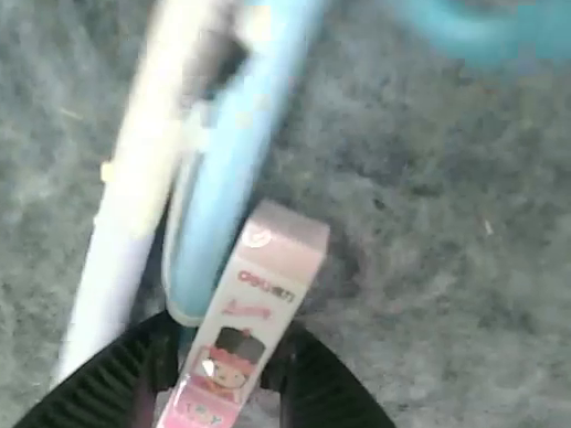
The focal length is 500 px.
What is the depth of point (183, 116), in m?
0.096
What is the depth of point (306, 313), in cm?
12.2
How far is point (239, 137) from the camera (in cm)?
9.4
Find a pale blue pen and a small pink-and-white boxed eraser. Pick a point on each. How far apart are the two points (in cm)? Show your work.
Pale blue pen: pixel (234, 142), depth ≈ 9.4 cm
Small pink-and-white boxed eraser: pixel (245, 279), depth ≈ 10.1 cm
Gap across the image ≈ 2.6 cm
Depth gap = 10.1 - 9.4 = 0.7 cm
Straight-line distance = √(gap across the image² + depth gap²) = √(2.6² + 0.7²) = 2.7 cm
